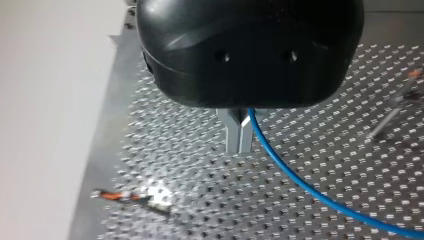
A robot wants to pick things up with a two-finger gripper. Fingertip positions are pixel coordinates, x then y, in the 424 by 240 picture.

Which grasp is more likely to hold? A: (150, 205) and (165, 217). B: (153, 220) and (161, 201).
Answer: B

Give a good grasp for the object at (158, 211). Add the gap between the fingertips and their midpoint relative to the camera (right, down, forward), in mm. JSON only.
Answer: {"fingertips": [[153, 222], [164, 201]], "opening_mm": 30, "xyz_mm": [-76, 112, 414]}

